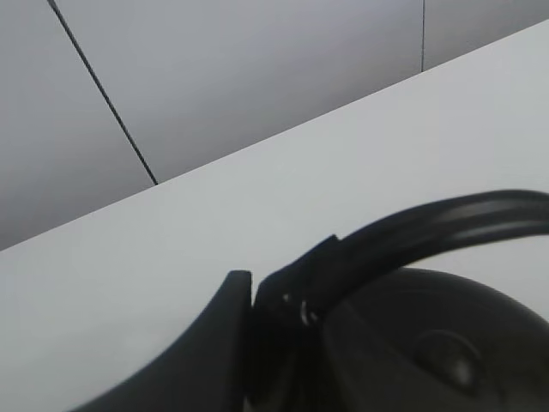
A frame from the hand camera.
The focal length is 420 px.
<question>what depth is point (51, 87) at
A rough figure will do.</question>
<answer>I'd say 17in.</answer>
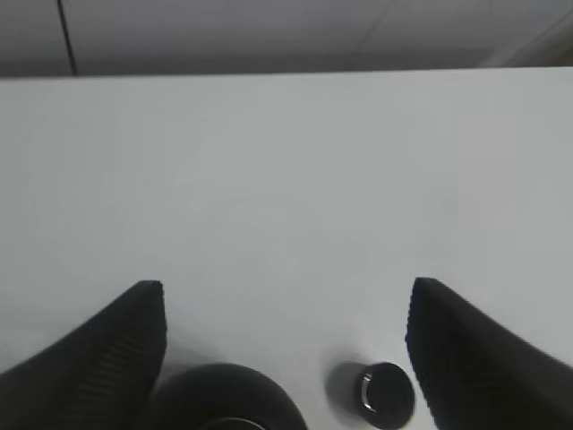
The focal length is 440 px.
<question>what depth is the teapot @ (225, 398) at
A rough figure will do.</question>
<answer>I'd say 11in.</answer>
